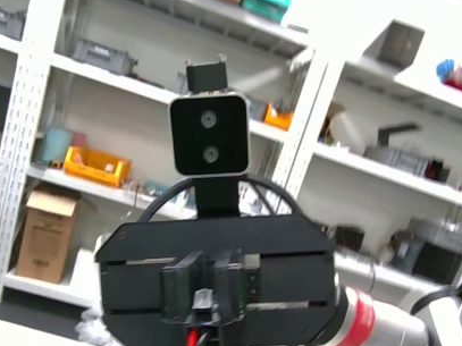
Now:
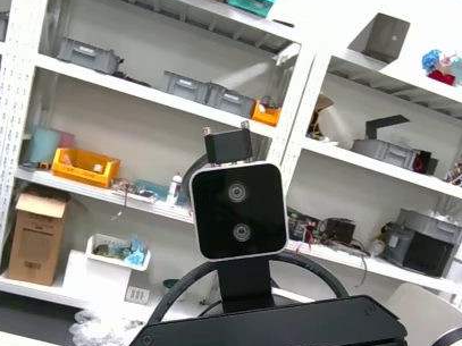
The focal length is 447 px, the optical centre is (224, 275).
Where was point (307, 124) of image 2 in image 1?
[318, 129]
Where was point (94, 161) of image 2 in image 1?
[106, 161]
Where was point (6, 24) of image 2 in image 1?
[23, 24]
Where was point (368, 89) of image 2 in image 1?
[381, 96]
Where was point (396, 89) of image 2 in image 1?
[409, 96]
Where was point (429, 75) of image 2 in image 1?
[444, 83]
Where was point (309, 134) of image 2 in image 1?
[320, 139]
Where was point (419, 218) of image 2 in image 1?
[429, 227]
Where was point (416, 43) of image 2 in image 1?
[430, 52]
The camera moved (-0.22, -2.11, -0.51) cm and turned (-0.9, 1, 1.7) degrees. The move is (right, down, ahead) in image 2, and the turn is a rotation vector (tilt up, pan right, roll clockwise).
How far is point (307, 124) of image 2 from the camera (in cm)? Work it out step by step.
In image 1: (318, 129)
Lens distortion: small
With the camera's turn undone = (318, 129) rotated by (0.9, -1, -1.7) degrees = (306, 119)
Parallax in y = 119 - 124 = -5 px, too small to triangulate
Depth ≈ 231.1 cm
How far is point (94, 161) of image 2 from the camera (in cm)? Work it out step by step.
In image 1: (106, 161)
Lens distortion: small
With the camera's turn undone = (106, 161) rotated by (0.9, -1, -1.7) degrees = (94, 157)
Parallax in y = 157 - 161 = -4 px, too small to triangulate
Depth ≈ 237.9 cm
